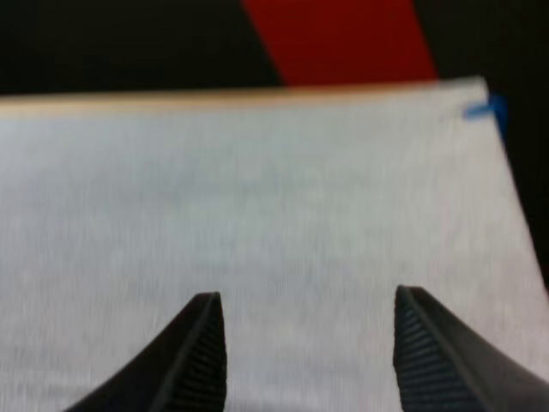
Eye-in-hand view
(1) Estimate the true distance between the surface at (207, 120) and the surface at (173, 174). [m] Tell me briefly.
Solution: The distance of the surface at (207, 120) from the surface at (173, 174) is about 0.131 metres.
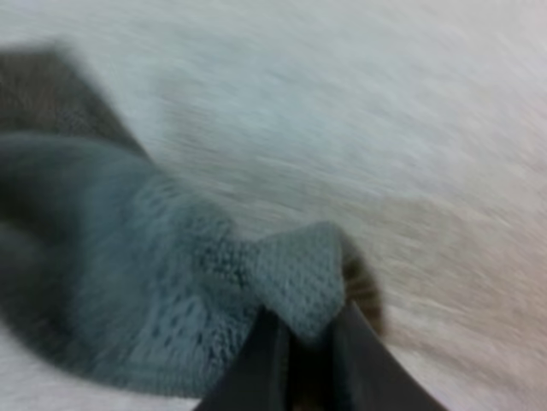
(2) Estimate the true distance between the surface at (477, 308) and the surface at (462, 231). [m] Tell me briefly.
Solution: The distance of the surface at (477, 308) from the surface at (462, 231) is about 0.050 metres.
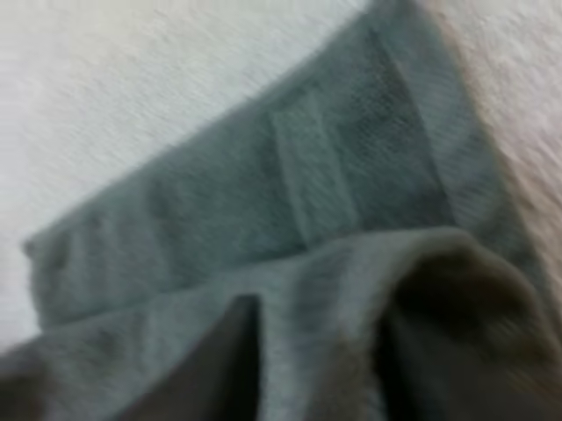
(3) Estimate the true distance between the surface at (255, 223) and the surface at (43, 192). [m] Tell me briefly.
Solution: The distance of the surface at (255, 223) from the surface at (43, 192) is about 0.196 metres.
